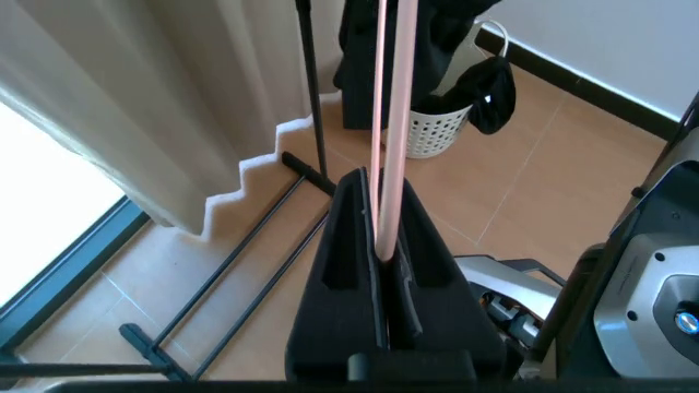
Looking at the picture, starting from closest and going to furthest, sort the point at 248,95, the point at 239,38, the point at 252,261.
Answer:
the point at 239,38 → the point at 248,95 → the point at 252,261

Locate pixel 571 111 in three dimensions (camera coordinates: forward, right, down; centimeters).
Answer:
(139.1, 89.0, -33.4)

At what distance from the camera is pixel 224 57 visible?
2.780 feet

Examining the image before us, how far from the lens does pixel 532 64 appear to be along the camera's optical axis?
1462 mm

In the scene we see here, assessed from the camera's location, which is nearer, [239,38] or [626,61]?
[239,38]

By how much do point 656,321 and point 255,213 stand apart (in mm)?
1111

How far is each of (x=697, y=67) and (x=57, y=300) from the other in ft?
7.028

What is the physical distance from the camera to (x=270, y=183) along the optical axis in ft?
4.195

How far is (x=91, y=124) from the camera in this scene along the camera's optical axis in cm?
65.3

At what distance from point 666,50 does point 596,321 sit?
53.42 inches

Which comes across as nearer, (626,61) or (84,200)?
(84,200)

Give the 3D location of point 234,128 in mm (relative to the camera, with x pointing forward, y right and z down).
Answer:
(1094, -347, -211)

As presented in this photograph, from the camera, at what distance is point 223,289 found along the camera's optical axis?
44.24 inches

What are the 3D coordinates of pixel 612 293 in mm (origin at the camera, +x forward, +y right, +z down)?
(284, 215, 79)

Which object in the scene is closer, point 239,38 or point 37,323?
point 239,38

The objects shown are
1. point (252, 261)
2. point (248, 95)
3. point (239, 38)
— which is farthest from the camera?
point (252, 261)

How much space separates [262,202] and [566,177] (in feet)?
3.582

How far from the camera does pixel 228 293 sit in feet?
3.668

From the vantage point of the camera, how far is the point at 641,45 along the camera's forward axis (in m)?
1.193

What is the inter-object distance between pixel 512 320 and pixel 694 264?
2.327ft

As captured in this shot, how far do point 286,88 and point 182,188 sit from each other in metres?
0.464

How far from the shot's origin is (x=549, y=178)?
4.165 feet

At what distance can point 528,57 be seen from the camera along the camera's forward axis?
1.453 metres
